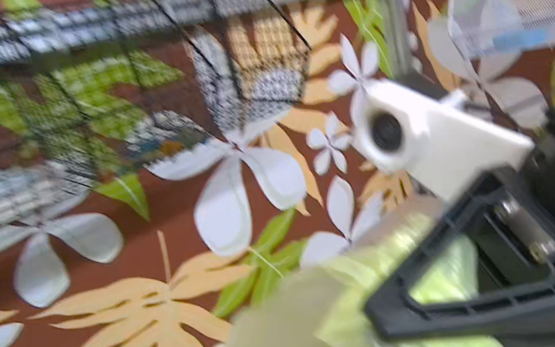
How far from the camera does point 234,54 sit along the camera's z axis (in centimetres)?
65.1

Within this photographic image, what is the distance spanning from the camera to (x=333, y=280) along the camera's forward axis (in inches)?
6.04

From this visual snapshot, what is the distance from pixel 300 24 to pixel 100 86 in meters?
0.299

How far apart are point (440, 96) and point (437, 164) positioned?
3.1 centimetres

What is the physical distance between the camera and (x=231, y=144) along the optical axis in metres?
0.666

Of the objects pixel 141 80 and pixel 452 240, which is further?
pixel 141 80

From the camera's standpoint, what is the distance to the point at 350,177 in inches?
31.98

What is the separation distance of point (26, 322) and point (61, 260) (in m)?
0.063

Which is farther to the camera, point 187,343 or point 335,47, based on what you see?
point 335,47

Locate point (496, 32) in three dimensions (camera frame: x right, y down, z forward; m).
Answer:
(0.309, -0.193, 0.609)

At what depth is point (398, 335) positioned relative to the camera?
127 mm

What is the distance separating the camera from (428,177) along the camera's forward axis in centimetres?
21.3

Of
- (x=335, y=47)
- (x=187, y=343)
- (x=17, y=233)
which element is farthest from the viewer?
(x=335, y=47)

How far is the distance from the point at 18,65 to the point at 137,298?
25.2cm

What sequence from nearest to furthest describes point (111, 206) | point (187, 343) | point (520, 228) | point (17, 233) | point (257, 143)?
point (520, 228), point (17, 233), point (111, 206), point (187, 343), point (257, 143)

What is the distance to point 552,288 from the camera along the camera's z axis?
130 millimetres

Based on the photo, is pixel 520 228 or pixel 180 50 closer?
pixel 520 228

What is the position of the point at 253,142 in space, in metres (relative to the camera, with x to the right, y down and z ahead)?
(-0.026, -0.039, 0.688)

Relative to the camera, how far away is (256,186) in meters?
0.693

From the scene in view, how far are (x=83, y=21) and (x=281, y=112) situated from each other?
0.269 m

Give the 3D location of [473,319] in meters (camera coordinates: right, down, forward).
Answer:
(0.059, 0.042, 0.126)

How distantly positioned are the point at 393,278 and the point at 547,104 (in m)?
0.680

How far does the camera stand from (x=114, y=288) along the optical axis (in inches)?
23.00
